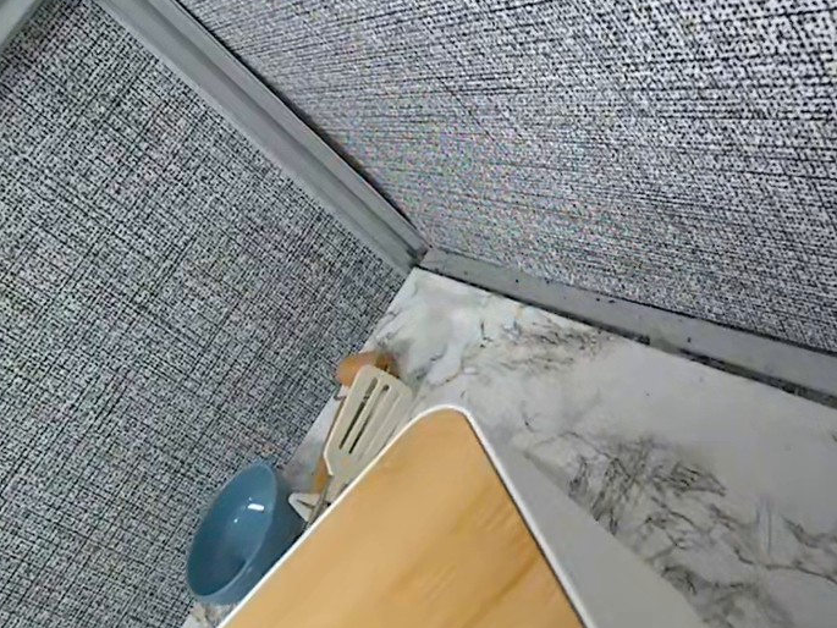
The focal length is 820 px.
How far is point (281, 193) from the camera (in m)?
0.793
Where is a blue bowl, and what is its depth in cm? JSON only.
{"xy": [246, 533], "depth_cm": 73.4}
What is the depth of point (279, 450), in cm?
84.6
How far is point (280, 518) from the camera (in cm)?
67.5
